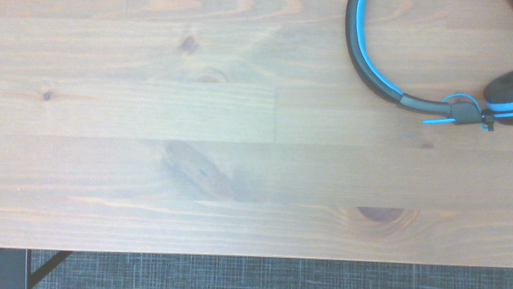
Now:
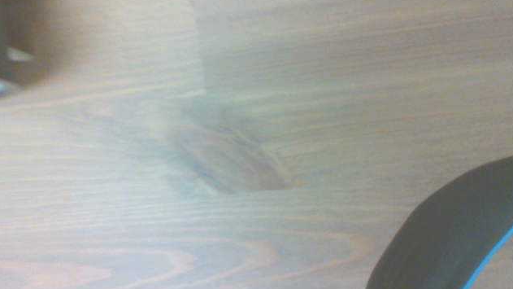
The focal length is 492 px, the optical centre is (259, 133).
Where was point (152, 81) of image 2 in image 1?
out of view
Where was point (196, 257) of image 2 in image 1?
[254, 2]
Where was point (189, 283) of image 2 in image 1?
[248, 18]
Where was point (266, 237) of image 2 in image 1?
out of view
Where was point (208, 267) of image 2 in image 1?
[260, 10]
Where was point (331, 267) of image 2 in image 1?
[334, 20]
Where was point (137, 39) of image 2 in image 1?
out of view
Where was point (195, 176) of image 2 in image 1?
out of view
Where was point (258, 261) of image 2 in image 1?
[291, 10]
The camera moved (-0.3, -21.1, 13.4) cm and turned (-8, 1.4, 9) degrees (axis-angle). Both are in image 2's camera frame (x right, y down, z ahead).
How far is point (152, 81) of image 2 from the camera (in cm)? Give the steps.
Match in image 1: out of view, so can't triangulate
Depth: about 22.1 cm
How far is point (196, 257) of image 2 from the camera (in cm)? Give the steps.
Match in image 1: (254, 2)
Lens distortion: small
Corrected for the turn = (254, 2) rotated by (8, -1.4, -9) degrees = (214, -71)
Disparity in y = -71 - 257 = -328 px
Pixels from centre = -71 - 133 = -204 px
Depth = (focal length * move down - pixels from centre * move ahead) / disparity = (492 * (-21.1) - (-204) * 13.4) / (-328) = (-10381.2 - (-2733.6)) / (-328) = -7647.6 / (-328) = 23.3 cm
